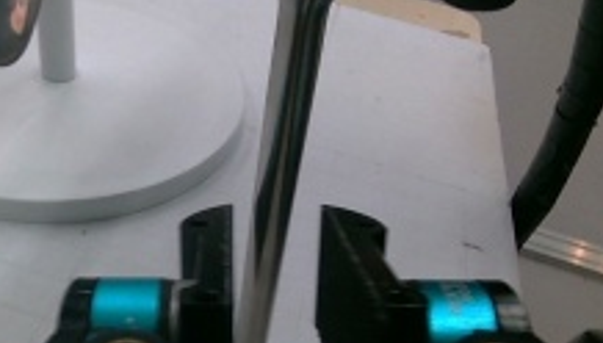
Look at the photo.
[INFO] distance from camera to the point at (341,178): 0.326 m
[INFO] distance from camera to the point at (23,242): 0.240 m
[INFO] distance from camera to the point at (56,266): 0.235 m
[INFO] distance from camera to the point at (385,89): 0.408 m
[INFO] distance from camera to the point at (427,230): 0.311 m
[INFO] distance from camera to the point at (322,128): 0.358 m
